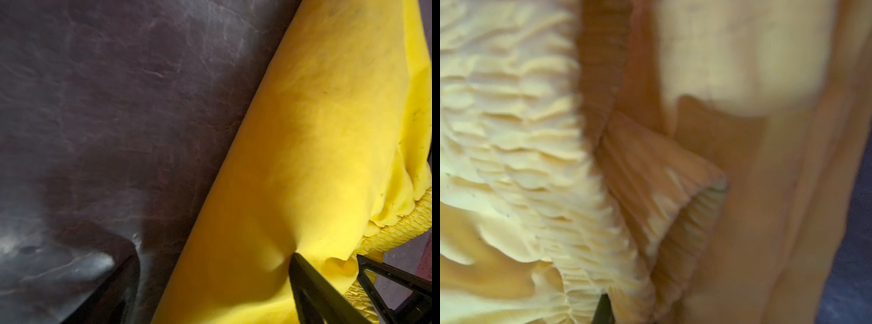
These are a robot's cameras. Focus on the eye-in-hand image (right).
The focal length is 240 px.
Does the camera see the spot at (x=752, y=81) from a shorter distance than the spot at (x=536, y=303)? Answer: yep
Please report the distance between the lens and the spot at (x=648, y=314). Answer: approx. 71 mm
How far from the camera would you say the spot at (x=538, y=69) is? Answer: approx. 47 mm
distance camera the spot at (x=448, y=255) Answer: approx. 94 mm
How much distance lies between the spot at (x=851, y=280) and the spot at (x=648, y=314), point to point? Answer: approx. 62 mm
